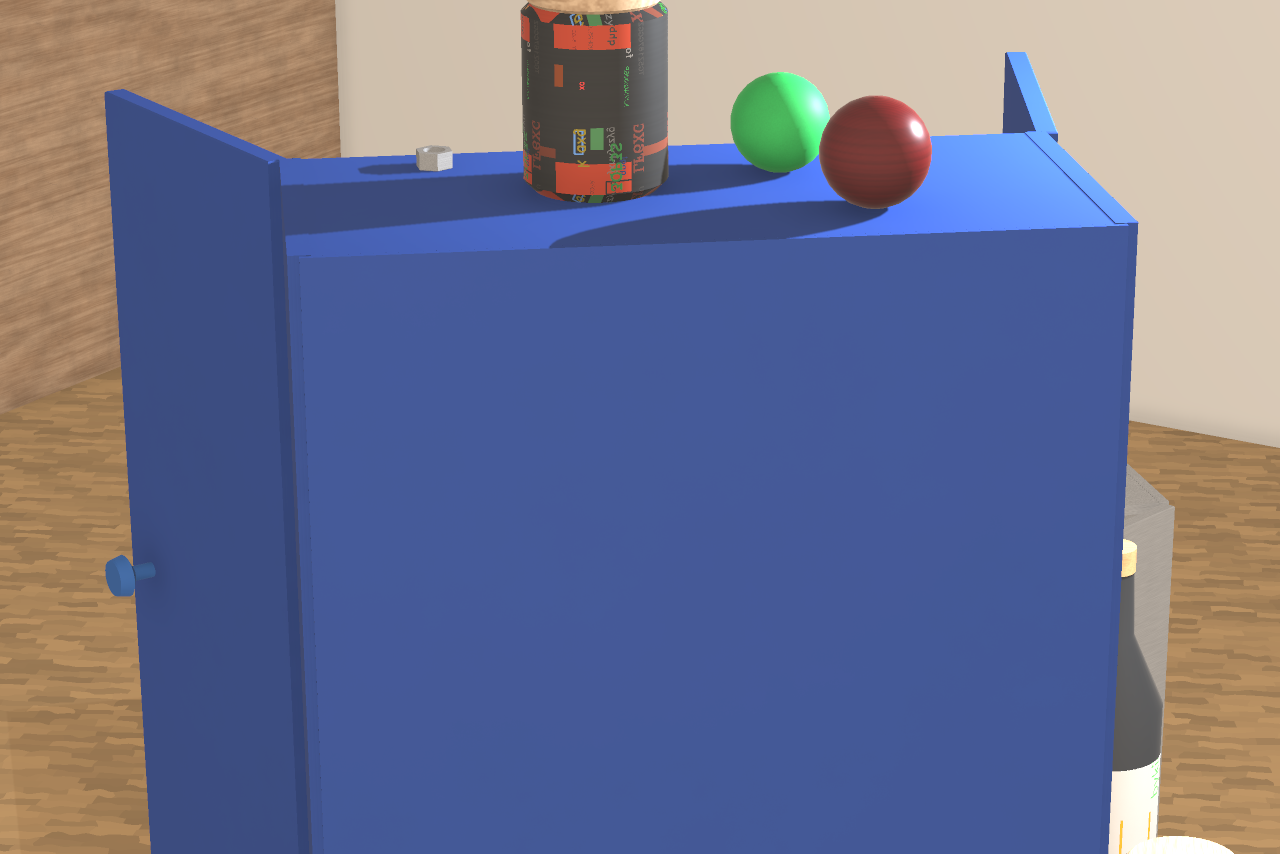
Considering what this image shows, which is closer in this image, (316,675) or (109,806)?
(316,675)

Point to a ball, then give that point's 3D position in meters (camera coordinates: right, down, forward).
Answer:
[875,152], at (0.126, -0.147, 1.717)

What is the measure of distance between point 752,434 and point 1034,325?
16.3 cm

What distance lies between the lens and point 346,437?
1703 mm

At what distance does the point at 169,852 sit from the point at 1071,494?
73.7 cm

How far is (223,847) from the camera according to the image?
2099 mm

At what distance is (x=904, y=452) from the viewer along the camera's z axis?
174.6 cm

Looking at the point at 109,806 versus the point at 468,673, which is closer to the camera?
the point at 468,673

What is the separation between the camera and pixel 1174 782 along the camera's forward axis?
4.345 m

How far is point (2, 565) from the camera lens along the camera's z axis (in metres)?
5.122

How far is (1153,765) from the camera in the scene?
7.253ft

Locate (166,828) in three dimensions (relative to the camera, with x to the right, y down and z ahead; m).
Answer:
(-0.321, 0.272, 2.174)

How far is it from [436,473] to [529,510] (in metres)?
0.055

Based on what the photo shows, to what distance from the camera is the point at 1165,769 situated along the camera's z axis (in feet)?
14.384

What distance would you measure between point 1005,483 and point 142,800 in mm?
2735

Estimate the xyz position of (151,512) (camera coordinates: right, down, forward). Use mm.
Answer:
(-319, 56, 2093)

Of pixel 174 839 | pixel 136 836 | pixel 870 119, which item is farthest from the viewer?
pixel 136 836

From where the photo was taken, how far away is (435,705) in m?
1.760
